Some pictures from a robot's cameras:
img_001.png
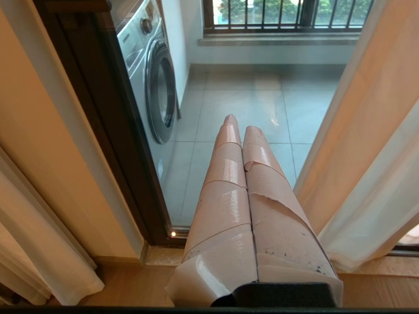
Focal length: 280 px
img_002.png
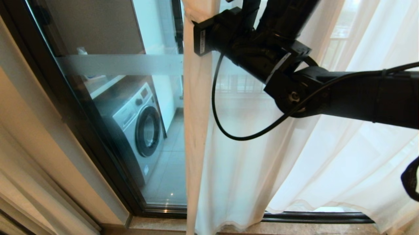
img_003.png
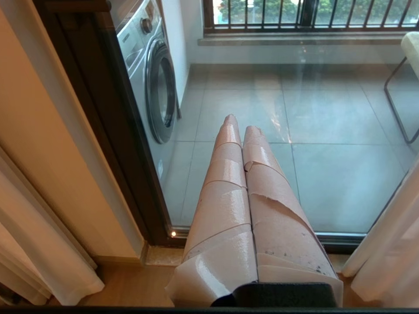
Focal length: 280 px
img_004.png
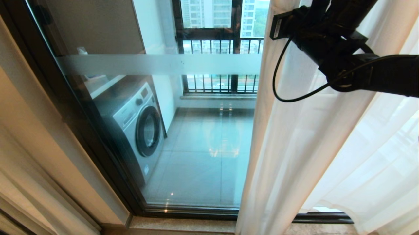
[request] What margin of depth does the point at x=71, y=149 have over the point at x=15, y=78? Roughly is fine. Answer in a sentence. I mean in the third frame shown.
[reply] The extra depth of the point at x=71, y=149 over the point at x=15, y=78 is 136 millimetres.
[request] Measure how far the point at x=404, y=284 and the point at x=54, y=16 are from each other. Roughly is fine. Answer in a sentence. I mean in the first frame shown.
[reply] The distance of the point at x=404, y=284 from the point at x=54, y=16 is about 1403 millimetres.
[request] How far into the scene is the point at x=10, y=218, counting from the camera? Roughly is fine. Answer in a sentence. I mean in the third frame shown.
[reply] The point at x=10, y=218 sits 721 millimetres from the camera.
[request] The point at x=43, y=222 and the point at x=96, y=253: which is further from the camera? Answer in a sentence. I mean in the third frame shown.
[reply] Looking at the point at x=43, y=222 and the point at x=96, y=253, the one further back is the point at x=96, y=253.
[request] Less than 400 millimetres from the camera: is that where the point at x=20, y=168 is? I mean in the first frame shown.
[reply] no
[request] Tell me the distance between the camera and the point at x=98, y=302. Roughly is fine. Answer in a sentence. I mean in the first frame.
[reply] The estimated depth of the point at x=98, y=302 from the camera is 1156 millimetres.
